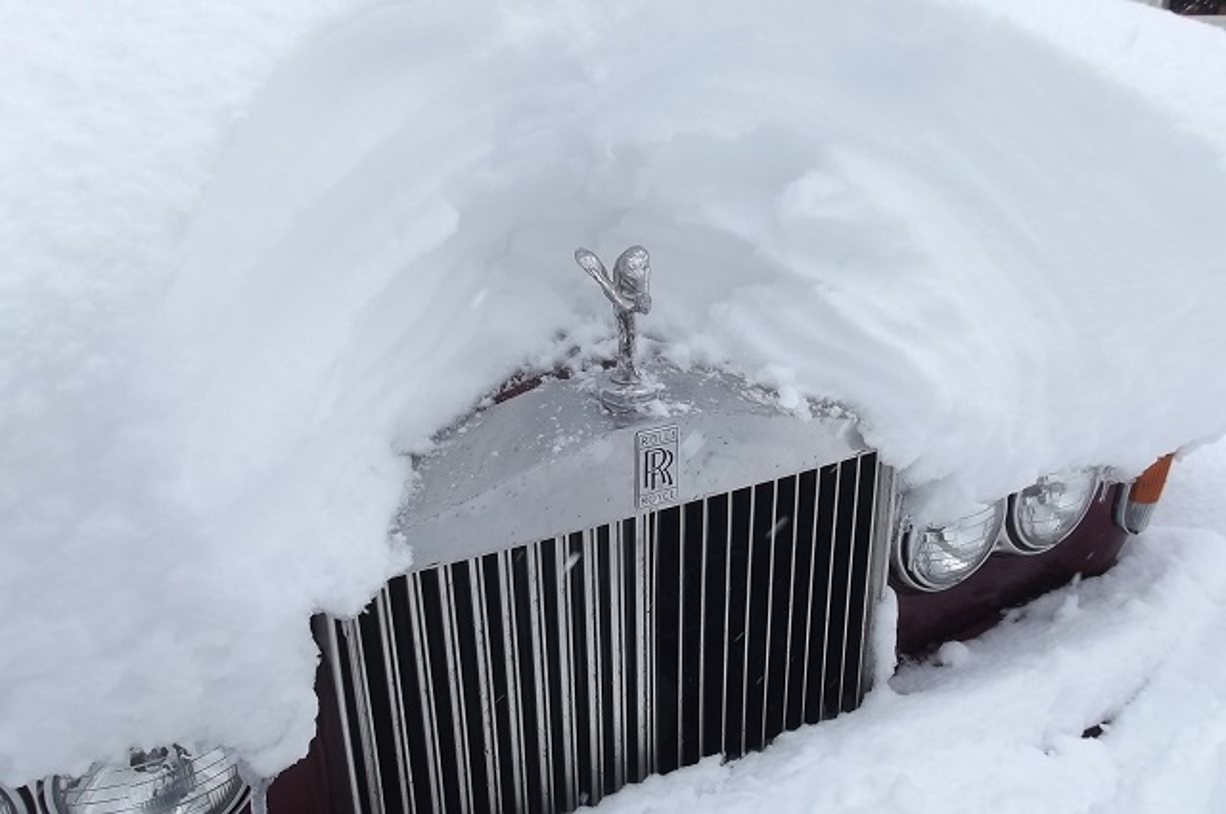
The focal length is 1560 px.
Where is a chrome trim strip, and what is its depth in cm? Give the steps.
Location: (594, 663)
Opposite edges: (590, 529), (598, 801)
Size in the image = √((598 − 590)² + (801 − 529)²) = 272 px
Physical size ≈ 24.4 cm
Depth = focal length × physical size ÷ size in the image = 1560 × 24.4 ÷ 272 = 139.9 cm
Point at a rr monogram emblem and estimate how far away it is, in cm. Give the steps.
Location: (656, 468)
Opposite edges: (652, 508), (659, 428)
Size in the image = √((659 − 652)² + (508 − 428)²) = 80 px
Physical size ≈ 7.0 cm
Depth = focal length × physical size ÷ size in the image = 1560 × 7.0 ÷ 80 = 136.5 cm
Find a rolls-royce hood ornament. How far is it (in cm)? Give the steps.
Location: (623, 309)
Opposite edges: (621, 253), (627, 410)
Size in the image = √((627 − 621)² + (410 − 253)²) = 157 px
Physical size ≈ 13.5 cm
Depth = focal length × physical size ÷ size in the image = 1560 × 13.5 ÷ 157 = 134.1 cm
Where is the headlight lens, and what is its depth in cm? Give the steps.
Location: (947, 548)
Opposite edges: (895, 571), (1002, 521)
Size in the image = √((1002 − 895)² + (571 − 521)²) = 118 px
Physical size ≈ 12.2 cm
Depth = focal length × physical size ÷ size in the image = 1560 × 12.2 ÷ 118 = 161.3 cm
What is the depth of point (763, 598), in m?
1.530
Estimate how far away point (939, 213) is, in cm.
157.7
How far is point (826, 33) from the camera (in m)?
1.620
